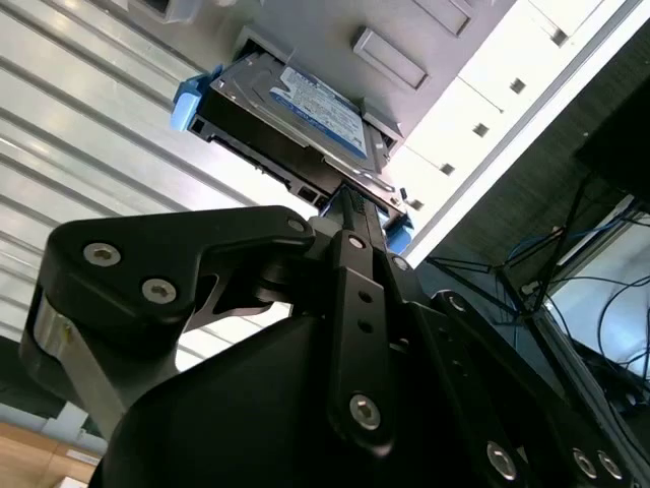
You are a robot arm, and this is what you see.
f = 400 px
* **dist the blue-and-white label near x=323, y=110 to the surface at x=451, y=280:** 1262 millimetres.
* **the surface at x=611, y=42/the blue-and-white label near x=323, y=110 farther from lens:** The surface at x=611, y=42.
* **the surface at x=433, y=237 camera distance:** 367 millimetres.
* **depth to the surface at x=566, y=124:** 1102 millimetres.
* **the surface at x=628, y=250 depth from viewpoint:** 1152 millimetres.
